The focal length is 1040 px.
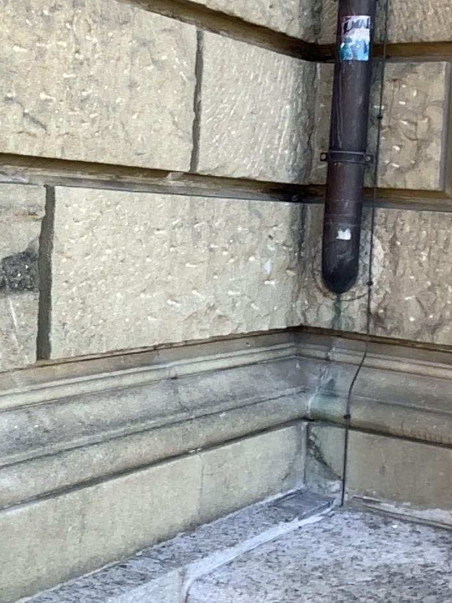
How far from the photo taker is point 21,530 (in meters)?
2.55

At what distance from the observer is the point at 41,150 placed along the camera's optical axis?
2.55 metres

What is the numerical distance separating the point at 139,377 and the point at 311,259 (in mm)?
902

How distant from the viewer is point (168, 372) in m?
3.18

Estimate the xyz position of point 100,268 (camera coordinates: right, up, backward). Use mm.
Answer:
(-338, 90, -2851)

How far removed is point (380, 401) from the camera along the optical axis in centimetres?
353

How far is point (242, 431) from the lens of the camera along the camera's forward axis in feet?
11.0

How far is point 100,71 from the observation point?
273 cm

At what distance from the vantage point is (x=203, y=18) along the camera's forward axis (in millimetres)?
3106

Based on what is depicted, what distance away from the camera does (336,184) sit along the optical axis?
356 cm

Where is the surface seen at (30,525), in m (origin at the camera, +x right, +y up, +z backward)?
(-0.45, -0.52, -2.58)

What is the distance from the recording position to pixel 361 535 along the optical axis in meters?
3.16

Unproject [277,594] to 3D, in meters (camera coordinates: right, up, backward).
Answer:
(0.14, -0.76, -2.83)
